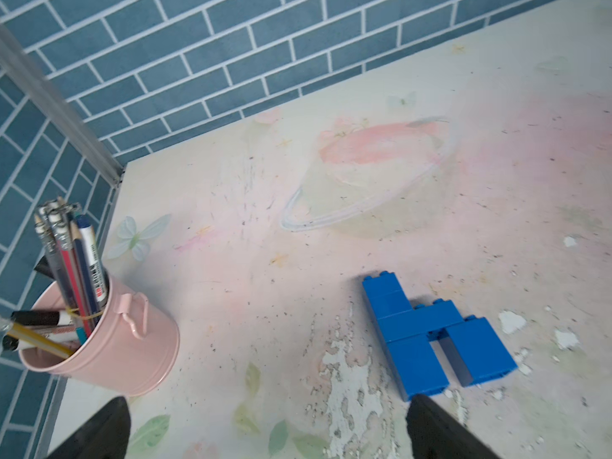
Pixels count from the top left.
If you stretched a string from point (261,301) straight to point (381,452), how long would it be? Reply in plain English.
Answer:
The actual distance between point (261,301) and point (381,452) is close to 16.9 cm.
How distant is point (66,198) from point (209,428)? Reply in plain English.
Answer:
The Euclidean distance from point (209,428) to point (66,198) measures 45.5 cm.
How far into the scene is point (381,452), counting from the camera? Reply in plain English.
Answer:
As far as I can tell, point (381,452) is 23.1 cm from the camera.
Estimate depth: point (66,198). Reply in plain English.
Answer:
Point (66,198) lies at roughly 45.7 cm from the camera.
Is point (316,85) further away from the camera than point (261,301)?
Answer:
yep
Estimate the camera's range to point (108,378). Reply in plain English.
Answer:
As far as I can tell, point (108,378) is 23.9 cm from the camera.
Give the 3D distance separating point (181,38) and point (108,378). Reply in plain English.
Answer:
The 3D distance between point (181,38) and point (108,378) comes to 48.0 cm.
